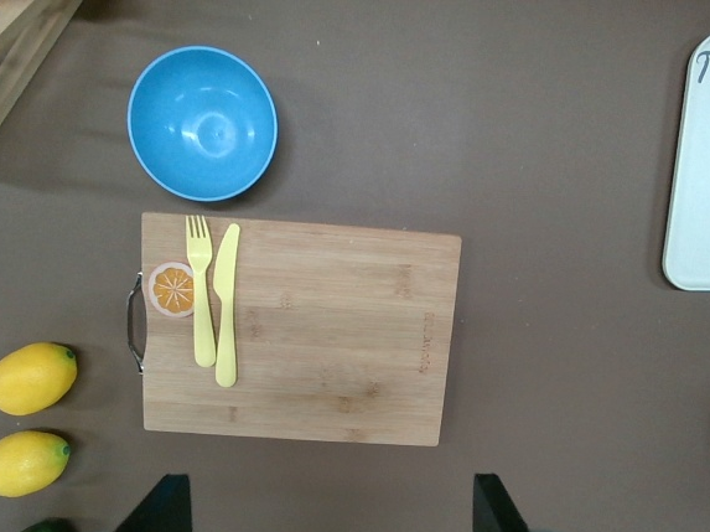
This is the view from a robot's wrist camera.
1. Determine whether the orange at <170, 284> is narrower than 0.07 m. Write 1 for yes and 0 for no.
1
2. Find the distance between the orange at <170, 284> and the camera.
around 0.493 m
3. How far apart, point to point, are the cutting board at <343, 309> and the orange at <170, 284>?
around 0.181 m
